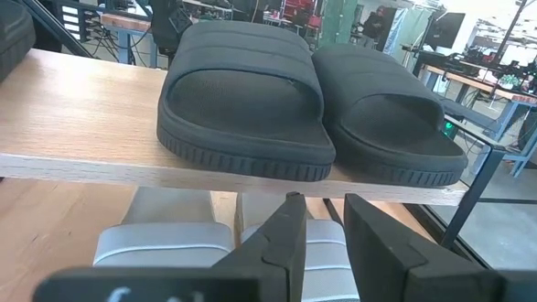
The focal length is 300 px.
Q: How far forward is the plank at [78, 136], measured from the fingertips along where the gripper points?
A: 1.9 inches
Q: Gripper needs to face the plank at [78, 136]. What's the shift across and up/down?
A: 4.7 inches left and 0.6 inches up
